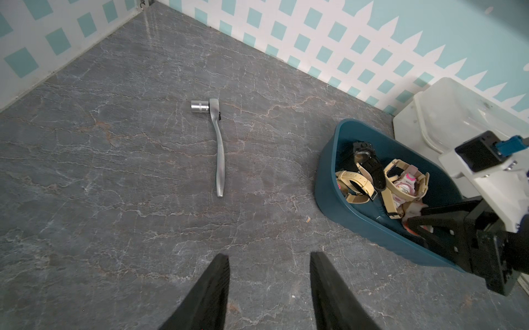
The arm's lateral step to align the jaws with the ratchet wrench seen at (218, 148) is 0.067 m to the left.
Measured left/right from the fingertips, the black watch seen at (365, 151) sits 0.165 m to the right.
The ratchet wrench seen at (218, 148) lies ahead of the gripper tips, along the gripper axis, by 0.173 m.
To be level with the black watch seen at (365, 151), the gripper must still advance 0.222 m.
